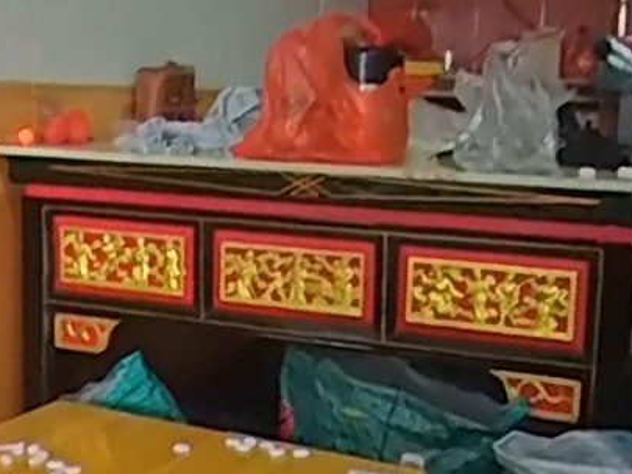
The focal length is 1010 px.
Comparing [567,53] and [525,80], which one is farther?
[567,53]

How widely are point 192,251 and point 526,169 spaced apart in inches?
18.67

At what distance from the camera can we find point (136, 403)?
1.50m

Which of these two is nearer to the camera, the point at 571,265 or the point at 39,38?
the point at 571,265

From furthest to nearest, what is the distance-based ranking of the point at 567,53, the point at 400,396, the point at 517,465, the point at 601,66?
the point at 567,53
the point at 601,66
the point at 400,396
the point at 517,465

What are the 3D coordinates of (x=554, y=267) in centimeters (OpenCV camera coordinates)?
(29.2, 3.7, 125.7)

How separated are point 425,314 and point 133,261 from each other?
43.3cm

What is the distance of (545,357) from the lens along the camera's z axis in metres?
1.31

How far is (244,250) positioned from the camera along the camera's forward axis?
1.40 meters

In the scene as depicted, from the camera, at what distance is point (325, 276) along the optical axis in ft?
4.52

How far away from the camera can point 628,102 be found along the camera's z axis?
1.98 meters

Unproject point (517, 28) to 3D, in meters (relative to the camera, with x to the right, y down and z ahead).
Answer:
(0.494, -0.512, 2.513)

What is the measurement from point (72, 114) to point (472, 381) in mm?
754

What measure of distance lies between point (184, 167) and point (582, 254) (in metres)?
0.54

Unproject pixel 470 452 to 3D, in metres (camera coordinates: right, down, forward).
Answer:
(0.194, 0.271, 1.282)

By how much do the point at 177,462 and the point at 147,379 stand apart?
0.20 meters

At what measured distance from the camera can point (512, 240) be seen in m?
1.26

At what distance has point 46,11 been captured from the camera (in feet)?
6.92

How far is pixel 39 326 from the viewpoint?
152.9cm

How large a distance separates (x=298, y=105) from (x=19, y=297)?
52.9cm

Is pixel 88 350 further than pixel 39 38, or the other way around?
pixel 39 38

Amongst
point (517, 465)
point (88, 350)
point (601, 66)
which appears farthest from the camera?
point (601, 66)

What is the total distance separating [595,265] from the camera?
1.23 m
